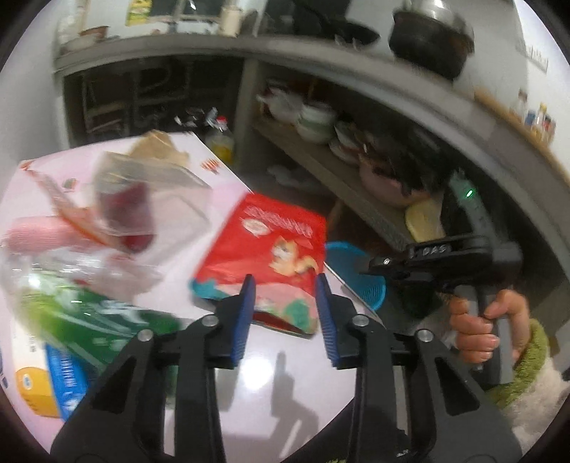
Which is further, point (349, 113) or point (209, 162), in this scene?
point (349, 113)

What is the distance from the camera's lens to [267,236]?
0.269 m

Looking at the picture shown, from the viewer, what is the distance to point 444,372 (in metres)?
0.048

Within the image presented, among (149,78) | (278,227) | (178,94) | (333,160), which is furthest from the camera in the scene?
(178,94)

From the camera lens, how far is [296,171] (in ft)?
4.237

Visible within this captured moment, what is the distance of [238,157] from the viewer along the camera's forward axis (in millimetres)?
1139

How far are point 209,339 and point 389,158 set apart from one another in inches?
28.54

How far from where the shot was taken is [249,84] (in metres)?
0.876

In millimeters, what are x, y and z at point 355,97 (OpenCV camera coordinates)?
(376, -711, 1011)

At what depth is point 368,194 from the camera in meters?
0.671

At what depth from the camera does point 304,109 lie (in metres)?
0.795

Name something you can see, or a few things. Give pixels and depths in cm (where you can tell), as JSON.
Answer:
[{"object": "pink table", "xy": [271, 374], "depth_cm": 16.6}, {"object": "green plastic bottle", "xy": [89, 321]}]

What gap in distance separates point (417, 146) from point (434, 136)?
89 millimetres

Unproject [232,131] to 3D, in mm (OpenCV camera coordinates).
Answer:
(-301, -529, 1112)

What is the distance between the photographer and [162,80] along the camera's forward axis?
0.957m

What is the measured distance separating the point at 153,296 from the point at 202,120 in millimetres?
1136

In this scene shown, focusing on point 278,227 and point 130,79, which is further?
point 130,79

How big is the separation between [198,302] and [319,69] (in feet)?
2.290
